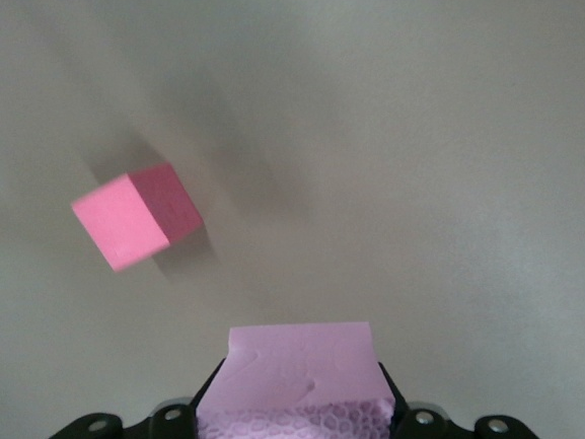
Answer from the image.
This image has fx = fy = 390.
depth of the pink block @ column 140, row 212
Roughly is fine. 29 cm, roughly.
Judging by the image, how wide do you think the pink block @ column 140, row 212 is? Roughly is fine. About 8 cm.
